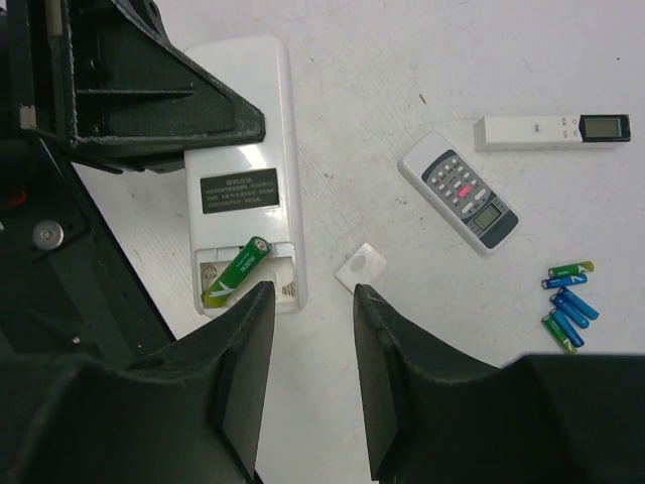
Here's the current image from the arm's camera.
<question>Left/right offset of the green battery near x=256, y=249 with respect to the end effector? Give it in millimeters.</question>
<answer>25 millimeters left.</answer>
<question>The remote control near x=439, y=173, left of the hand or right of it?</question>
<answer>Right for the remote control near x=439, y=173.</answer>
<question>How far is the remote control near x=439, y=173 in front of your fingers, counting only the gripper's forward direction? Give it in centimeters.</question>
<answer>22.2 centimeters forward.</answer>
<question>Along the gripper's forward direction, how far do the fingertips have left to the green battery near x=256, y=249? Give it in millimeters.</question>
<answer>Approx. 25 millimeters.</answer>
